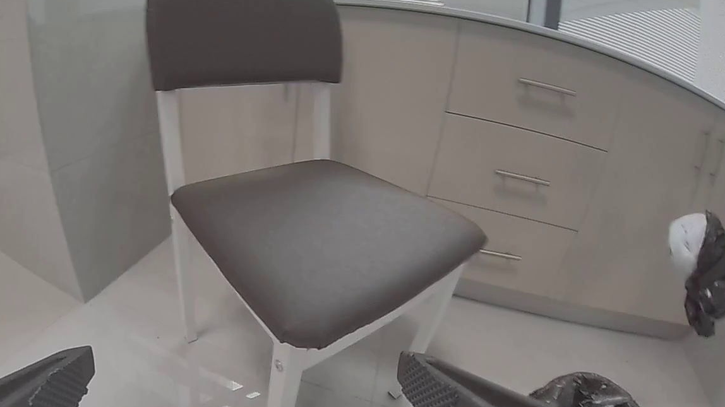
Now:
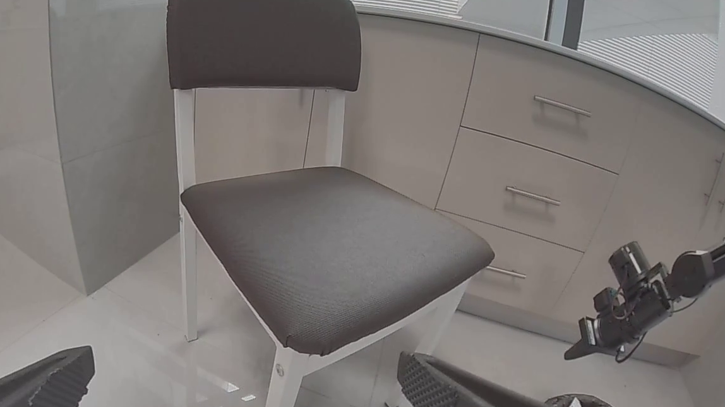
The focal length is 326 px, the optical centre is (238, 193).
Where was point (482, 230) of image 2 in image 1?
[474, 215]
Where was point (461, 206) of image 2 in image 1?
[451, 191]
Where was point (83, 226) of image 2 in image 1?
[75, 234]
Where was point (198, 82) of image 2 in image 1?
[181, 83]
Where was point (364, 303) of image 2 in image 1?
[358, 294]
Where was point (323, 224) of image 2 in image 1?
[314, 218]
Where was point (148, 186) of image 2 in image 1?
[138, 190]
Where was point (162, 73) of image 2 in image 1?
[145, 76]
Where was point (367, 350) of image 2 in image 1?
[365, 341]
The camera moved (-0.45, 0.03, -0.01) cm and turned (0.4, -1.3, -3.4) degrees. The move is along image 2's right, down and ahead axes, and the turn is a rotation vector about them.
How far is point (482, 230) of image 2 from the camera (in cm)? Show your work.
Match in image 1: (474, 215)
Lens distortion: too large to triangulate
Depth by eye ≈ 73.3 cm
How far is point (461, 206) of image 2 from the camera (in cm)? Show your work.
Match in image 1: (451, 191)
Lens distortion: too large to triangulate
Depth by eye ≈ 74.2 cm
